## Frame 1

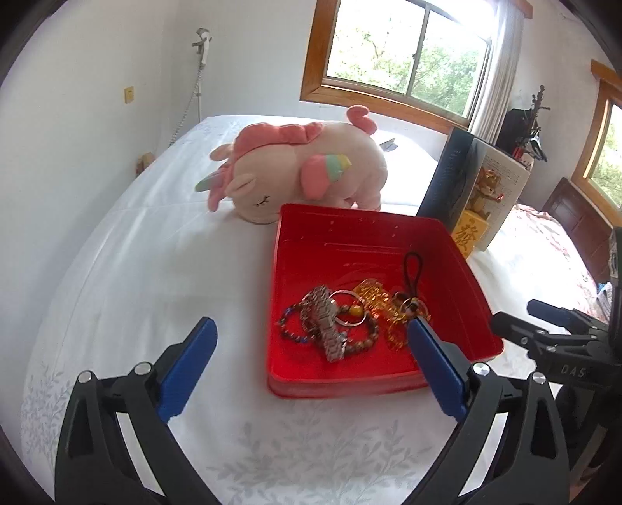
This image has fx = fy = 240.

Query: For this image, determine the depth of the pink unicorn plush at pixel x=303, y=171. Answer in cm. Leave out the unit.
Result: 31.2
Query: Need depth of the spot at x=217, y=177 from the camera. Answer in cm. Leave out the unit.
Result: 30.7
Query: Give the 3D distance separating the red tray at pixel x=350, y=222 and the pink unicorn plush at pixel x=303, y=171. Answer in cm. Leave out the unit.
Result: 9.8
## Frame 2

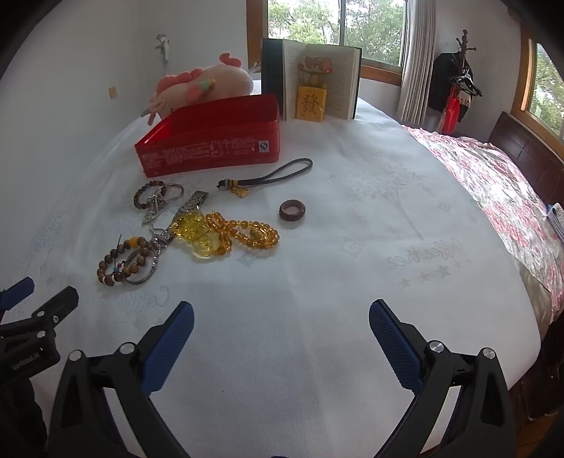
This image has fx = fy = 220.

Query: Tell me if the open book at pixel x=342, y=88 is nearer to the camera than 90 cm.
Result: yes
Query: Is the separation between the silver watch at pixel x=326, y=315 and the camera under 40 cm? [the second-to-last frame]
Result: yes
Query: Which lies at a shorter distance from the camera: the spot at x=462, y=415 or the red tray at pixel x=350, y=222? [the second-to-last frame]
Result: spot at x=462, y=415
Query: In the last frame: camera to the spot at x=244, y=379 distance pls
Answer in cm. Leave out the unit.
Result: 13.5
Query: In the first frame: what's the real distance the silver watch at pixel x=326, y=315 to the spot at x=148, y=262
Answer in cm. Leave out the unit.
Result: 26.5
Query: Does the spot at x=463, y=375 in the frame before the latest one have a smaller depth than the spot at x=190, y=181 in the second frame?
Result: yes
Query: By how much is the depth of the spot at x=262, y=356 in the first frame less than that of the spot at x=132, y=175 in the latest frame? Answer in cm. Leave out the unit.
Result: 11.3
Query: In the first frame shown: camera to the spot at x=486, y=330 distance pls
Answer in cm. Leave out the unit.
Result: 21.9
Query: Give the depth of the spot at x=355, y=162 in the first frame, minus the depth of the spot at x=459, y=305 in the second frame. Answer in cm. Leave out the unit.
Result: 18.6
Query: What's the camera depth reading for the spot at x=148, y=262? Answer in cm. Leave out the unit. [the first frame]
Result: 29.2
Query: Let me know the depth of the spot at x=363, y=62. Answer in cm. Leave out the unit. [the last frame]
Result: 141.5
